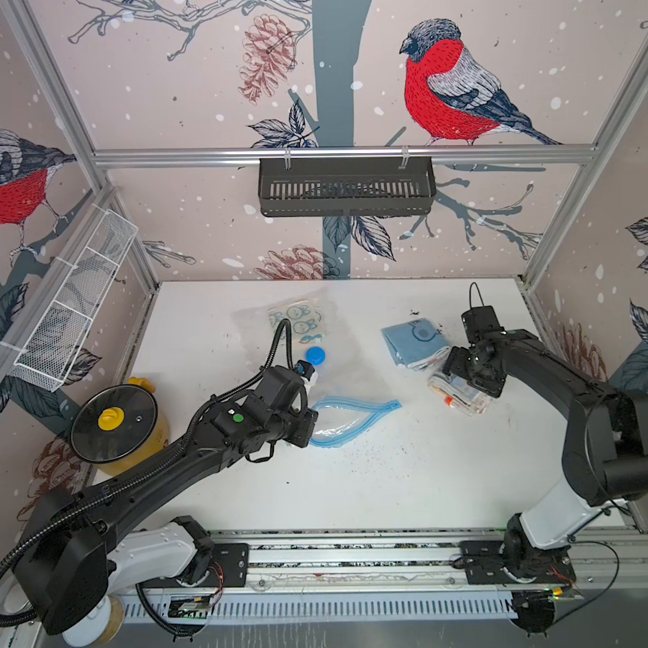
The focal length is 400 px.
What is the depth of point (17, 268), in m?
0.75
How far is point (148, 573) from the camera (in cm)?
56.3
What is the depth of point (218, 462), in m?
0.54
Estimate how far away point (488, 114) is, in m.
0.91
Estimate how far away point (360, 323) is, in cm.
111.1
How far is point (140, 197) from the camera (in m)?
1.06
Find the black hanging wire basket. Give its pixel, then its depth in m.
(288, 187), 0.954 m
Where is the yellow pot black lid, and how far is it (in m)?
(114, 421), 0.791 m
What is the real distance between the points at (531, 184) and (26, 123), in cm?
115.0
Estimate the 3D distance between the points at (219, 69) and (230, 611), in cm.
105.4
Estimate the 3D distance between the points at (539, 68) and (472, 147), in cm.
19.3
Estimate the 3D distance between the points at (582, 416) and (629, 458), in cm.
7.5
